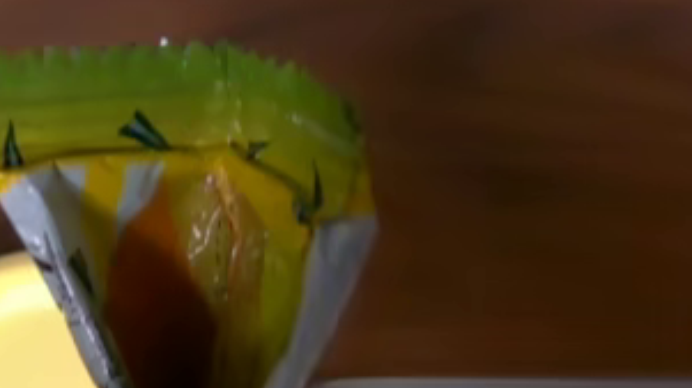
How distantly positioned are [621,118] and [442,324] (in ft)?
0.41

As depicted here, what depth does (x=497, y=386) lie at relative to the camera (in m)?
0.32

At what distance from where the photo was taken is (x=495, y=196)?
349 mm

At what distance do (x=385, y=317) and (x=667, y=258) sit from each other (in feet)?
0.41

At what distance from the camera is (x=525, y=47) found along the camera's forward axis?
0.37m

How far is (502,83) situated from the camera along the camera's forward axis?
364mm

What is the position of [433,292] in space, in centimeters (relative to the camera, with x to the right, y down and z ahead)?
(3.6, 4.3, 33.3)

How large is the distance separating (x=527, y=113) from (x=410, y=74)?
54mm

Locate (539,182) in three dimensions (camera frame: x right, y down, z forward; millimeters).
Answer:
(82, -4, 354)

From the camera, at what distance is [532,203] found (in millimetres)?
351

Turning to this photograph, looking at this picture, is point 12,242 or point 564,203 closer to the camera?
point 12,242

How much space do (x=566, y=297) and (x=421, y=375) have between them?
71 mm

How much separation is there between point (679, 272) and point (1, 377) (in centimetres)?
29.4

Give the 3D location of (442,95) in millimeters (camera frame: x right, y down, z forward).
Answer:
(41, -44, 359)

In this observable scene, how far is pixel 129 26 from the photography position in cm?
34.5

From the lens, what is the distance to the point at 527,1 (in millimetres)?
377

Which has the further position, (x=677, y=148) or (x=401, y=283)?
(x=677, y=148)

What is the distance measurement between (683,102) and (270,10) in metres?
0.19

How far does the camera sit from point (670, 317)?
1.134 ft

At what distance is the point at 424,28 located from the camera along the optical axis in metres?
0.37
